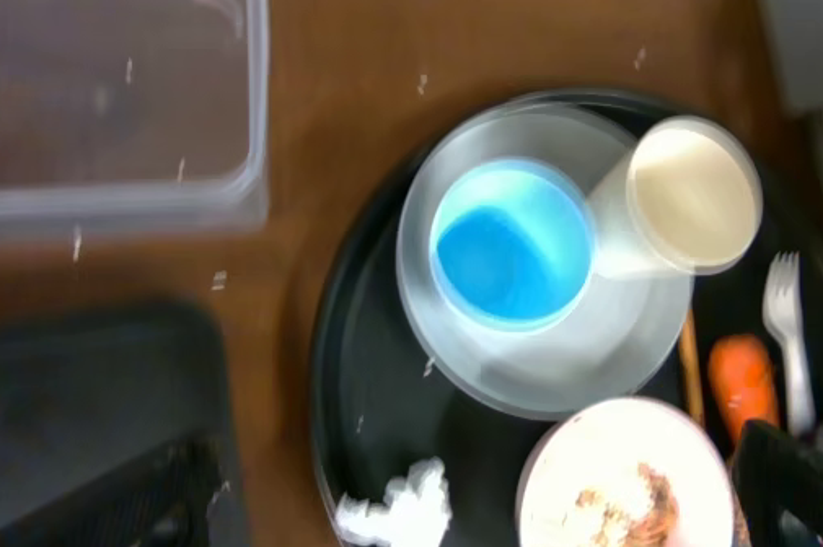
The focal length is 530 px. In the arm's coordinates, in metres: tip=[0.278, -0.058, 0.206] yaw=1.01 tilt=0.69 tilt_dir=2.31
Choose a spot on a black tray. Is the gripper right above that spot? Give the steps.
Black tray: pixel (391, 417)
Where the gripper would land: (396, 399)
Offset right in the picture ≈ -0.002 m
Offset up in the picture ≈ -0.010 m
Picture right, in the arm's axes = (cos(yaw), sin(yaw)) = (cos(1.01), sin(1.01)) = (0.532, 0.847)
Picture up, in the arm's axes = (-sin(yaw), cos(yaw)) = (-0.847, 0.532)
Move = offset right × picture right + offset up × picture up = -0.002 × (0.532, 0.847) + (-0.010) × (-0.847, 0.532) = (0.007, -0.007) m
New position = tip + move = (0.278, -0.058) + (0.007, -0.007) = (0.285, -0.065) m
Length of the move = √(0.007² + (-0.007)²) = 0.010 m
Lined up (within 0.02 m)? 0.010 < 0.02, so yes
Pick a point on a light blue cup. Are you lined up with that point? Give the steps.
Light blue cup: pixel (510, 231)
Where the gripper would land: (396, 399)
Offset right in the picture ≈ 0.064 m
Offset up in the picture ≈ 0.098 m
Picture right, in the arm's axes = (cos(yaw), sin(yaw)) = (cos(1.01), sin(1.01)) = (0.532, 0.847)
Picture up, in the arm's axes = (-sin(yaw), cos(yaw)) = (-0.847, 0.532)
Move = offset right × picture right + offset up × picture up = 0.064 × (0.532, 0.847) + 0.098 × (-0.847, 0.532) = (-0.049, 0.106) m
New position = tip + move = (0.278, -0.058) + (-0.049, 0.106) = (0.229, 0.048) m
Length of the move = √((-0.049)² + 0.106²) = 0.117 m
Lined up (within 0.02 m)? 0.117 ≥ 0.02, so no
